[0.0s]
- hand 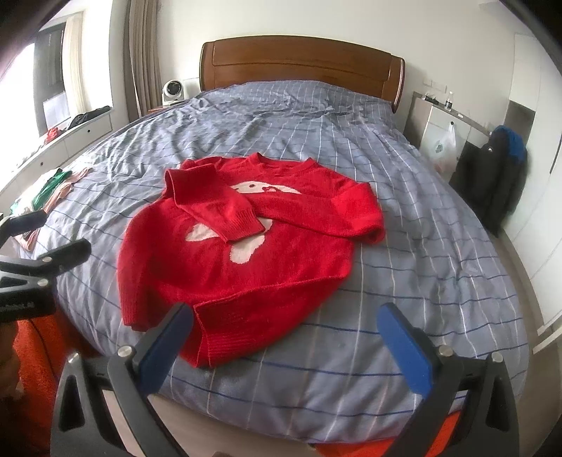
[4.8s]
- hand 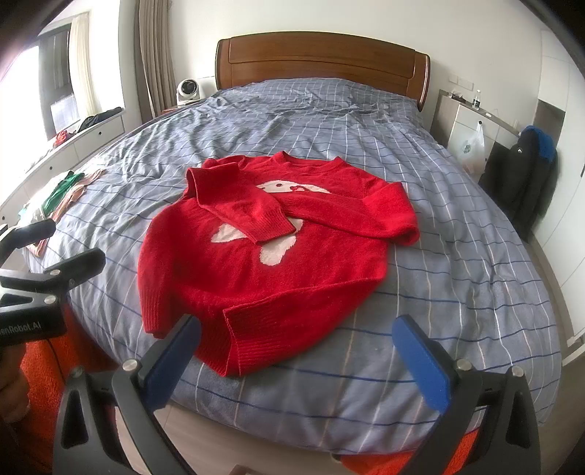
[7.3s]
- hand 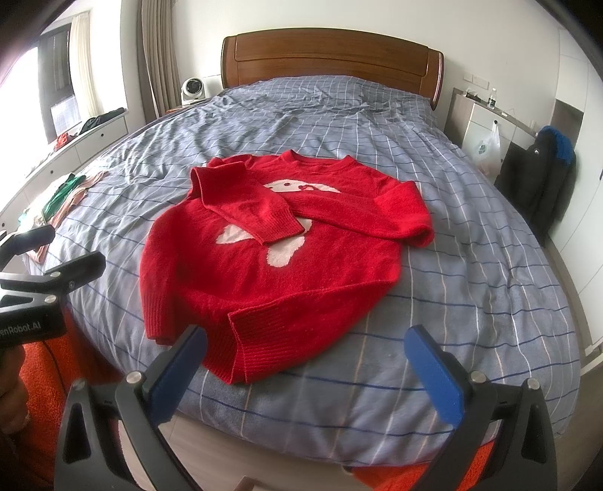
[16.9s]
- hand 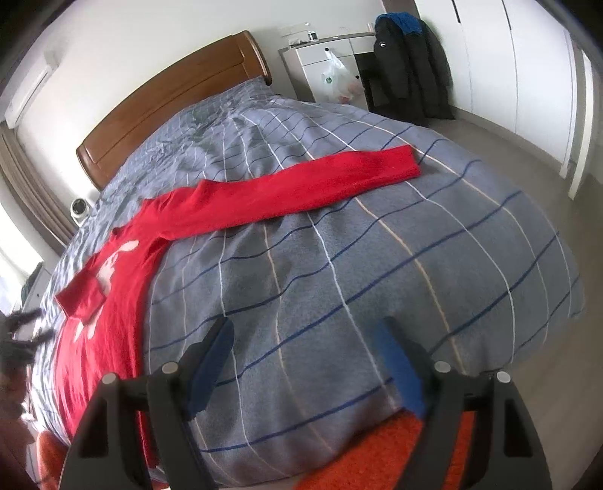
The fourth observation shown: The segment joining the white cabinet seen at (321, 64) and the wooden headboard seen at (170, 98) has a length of 107.0 centimetres.
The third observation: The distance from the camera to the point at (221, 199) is 34.2 centimetres.
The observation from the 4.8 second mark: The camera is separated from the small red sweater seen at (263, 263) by 26.3 centimetres.
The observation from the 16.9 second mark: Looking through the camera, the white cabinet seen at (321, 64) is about 106.7 centimetres away.
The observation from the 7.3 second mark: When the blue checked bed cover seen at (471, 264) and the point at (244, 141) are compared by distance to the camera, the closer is the blue checked bed cover seen at (471, 264).
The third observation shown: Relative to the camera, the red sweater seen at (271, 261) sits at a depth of 26.2 centimetres.
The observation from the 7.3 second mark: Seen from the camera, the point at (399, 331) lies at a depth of 21.8 centimetres.
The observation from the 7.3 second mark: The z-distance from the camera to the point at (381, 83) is 122.8 centimetres.
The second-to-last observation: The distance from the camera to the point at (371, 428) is 17.5 centimetres.
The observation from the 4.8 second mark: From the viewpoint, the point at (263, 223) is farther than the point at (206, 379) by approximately 11.3 centimetres.
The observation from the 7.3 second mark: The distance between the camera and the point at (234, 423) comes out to 18.4 centimetres.
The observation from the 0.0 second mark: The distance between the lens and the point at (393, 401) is 16.7 centimetres.
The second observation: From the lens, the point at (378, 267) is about 26.2 centimetres away.
